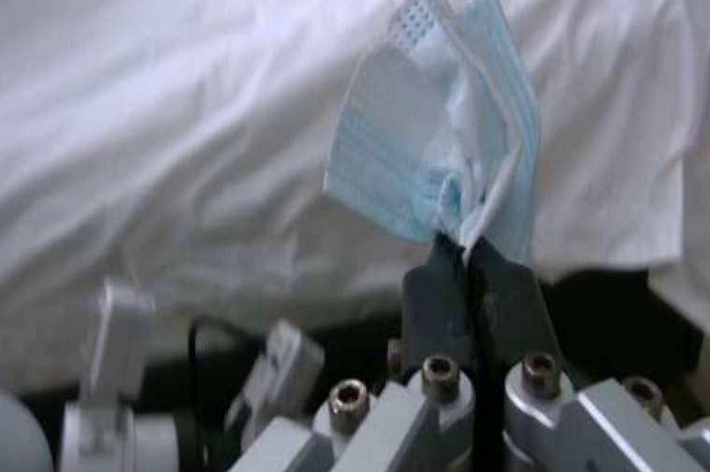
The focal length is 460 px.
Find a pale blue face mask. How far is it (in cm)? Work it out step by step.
Pixel: (433, 153)
Edge pixels: (341, 113), (538, 128)
Size in the image = √((538 − 341)² + (128 − 113)²) = 198 px
True size ≈ 5.9 cm
Depth = focal length × true size / size in the image = 460 × 5.9 / 198 = 13.7 cm
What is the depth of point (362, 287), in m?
0.417
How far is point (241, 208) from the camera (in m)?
0.376
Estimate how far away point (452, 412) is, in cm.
8.9
